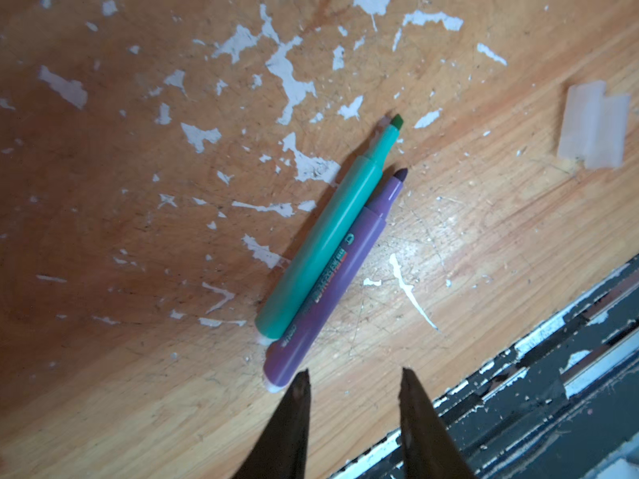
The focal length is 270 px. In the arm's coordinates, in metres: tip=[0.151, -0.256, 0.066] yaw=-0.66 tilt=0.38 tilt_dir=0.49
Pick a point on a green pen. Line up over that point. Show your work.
Green pen: at (324, 233)
Where the gripper would land: (331, 317)
Gap right in the picture ≈ -0.004 m
Gap up in the picture ≈ 0.046 m
Picture right, in the arm's axes = (cos(yaw), sin(yaw)) = (cos(-0.66), sin(-0.66)) = (0.790, -0.613)
Picture up, in the arm's axes = (-sin(yaw), cos(yaw)) = (0.613, 0.790)
Move = gap right × picture right + gap up × picture up = -0.004 × (0.790, -0.613) + 0.046 × (0.613, 0.790) = (0.025, 0.039) m
Target = tip + move = (0.151, -0.256) + (0.025, 0.039) = (0.176, -0.217) m
Distance to move = √(0.025² + 0.039²) = 0.046 m
Lined up before the move (within 0.02 m)? 0.046 ≥ 0.02, so no
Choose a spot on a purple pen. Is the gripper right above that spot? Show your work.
Purple pen: at (330, 283)
Where the gripper would land: (331, 317)
Gap right in the picture ≈ -0.002 m
Gap up in the picture ≈ 0.022 m
Picture right, in the arm's axes = (cos(yaw), sin(yaw)) = (cos(-0.66), sin(-0.66)) = (0.790, -0.613)
Picture up, in the arm's axes = (-sin(yaw), cos(yaw)) = (0.613, 0.790)
Move = gap right × picture right + gap up × picture up = -0.002 × (0.790, -0.613) + 0.022 × (0.613, 0.790) = (0.012, 0.019) m
Target = tip + move = (0.151, -0.256) + (0.012, 0.019) = (0.163, -0.237) m
Distance to move = √(0.012² + 0.019²) = 0.022 m
Lined up (within 0.02 m)? 0.022 ≥ 0.02, so no
